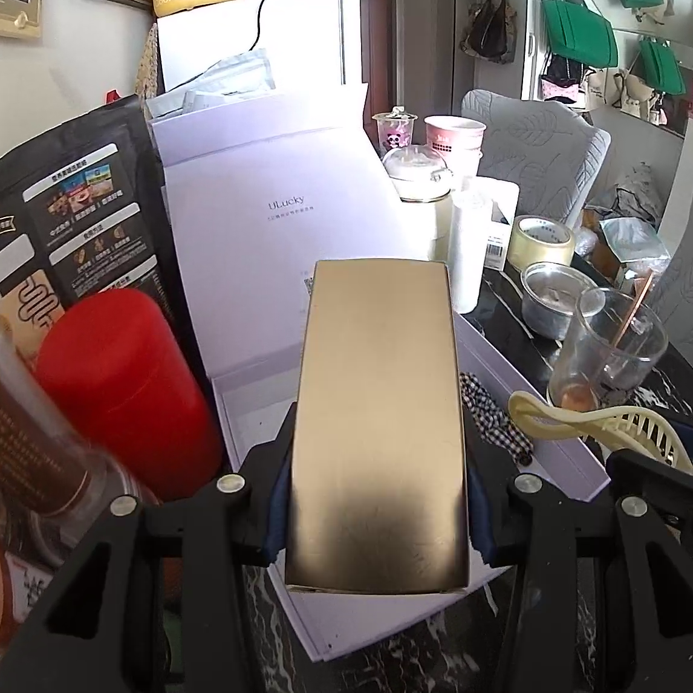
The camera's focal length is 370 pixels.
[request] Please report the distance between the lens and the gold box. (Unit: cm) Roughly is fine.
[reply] 8cm
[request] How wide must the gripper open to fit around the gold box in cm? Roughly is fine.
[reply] 4cm
